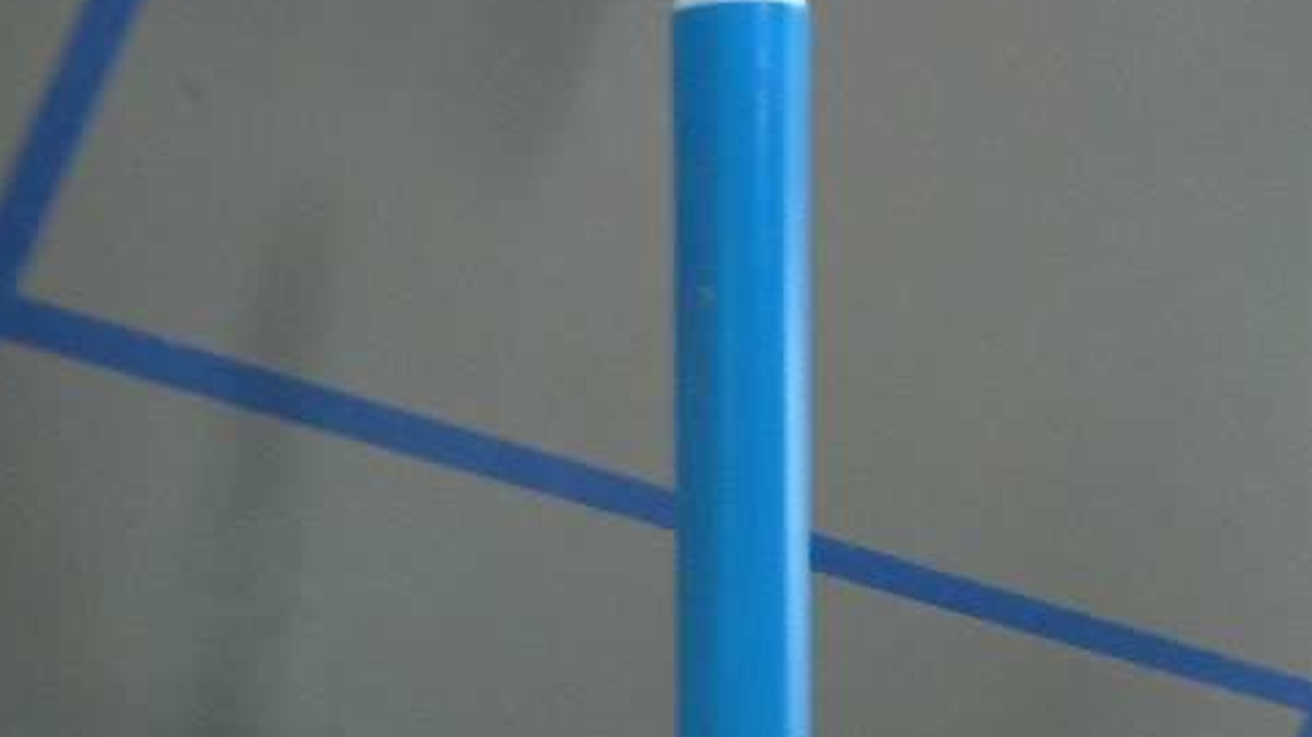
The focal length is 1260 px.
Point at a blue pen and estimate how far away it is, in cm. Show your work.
Pixel: (743, 28)
Endpoints: (677, 416), (806, 416)
Apparent size = 806 - 677 = 129 px
Actual size ~ 1.3 cm
Depth = focal length * actual size / apparent size = 1260 * 1.3 / 129 = 12.7 cm
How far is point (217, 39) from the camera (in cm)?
26.0
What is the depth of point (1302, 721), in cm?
39.3
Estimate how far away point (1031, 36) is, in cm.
31.7
